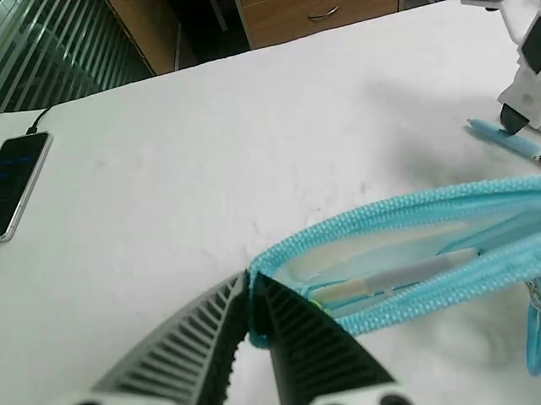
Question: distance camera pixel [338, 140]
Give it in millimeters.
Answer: That's 409 mm.

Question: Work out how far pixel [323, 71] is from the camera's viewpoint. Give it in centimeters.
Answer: That's 47.2 cm.

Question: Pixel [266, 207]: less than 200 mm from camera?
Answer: no

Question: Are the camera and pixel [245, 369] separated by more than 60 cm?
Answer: no

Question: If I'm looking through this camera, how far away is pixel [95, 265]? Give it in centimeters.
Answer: The depth is 40.3 cm.

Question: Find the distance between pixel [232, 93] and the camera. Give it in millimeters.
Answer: About 495 mm from the camera.

